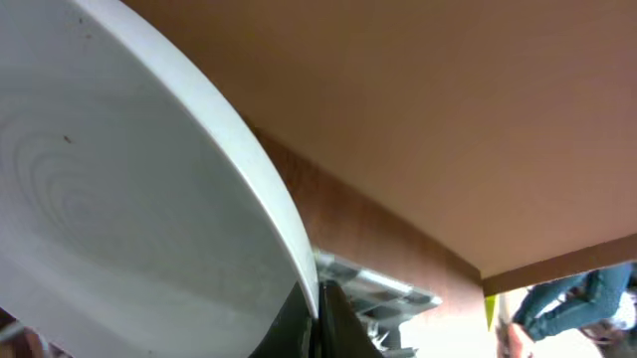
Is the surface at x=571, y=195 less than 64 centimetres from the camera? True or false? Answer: True
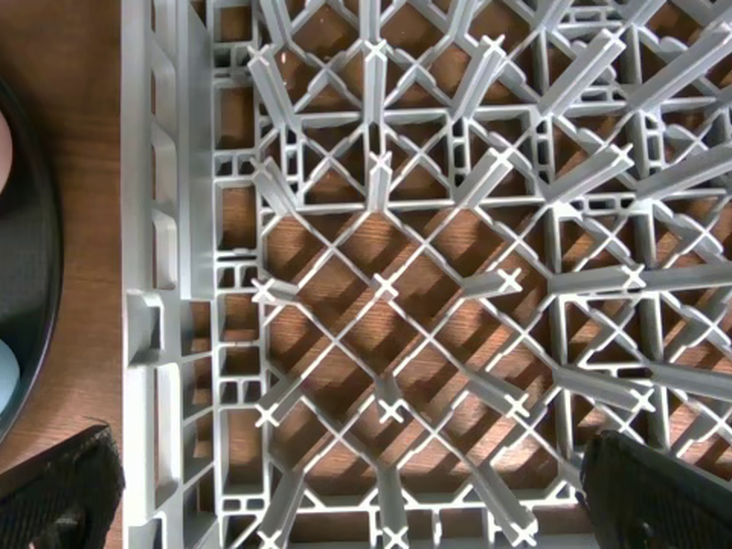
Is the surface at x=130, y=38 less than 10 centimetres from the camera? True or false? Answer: False
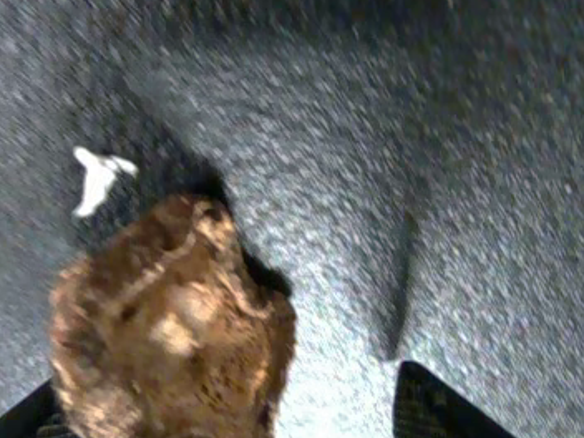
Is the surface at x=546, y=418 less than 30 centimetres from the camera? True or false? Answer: True
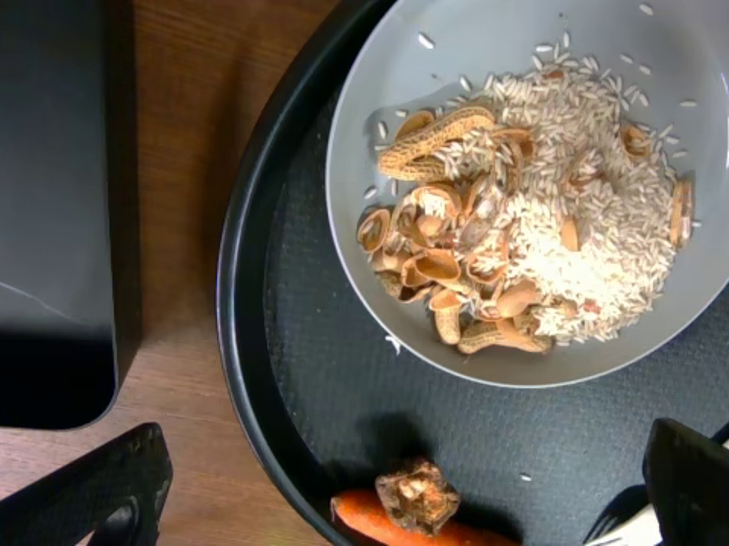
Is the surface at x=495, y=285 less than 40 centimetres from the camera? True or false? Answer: True
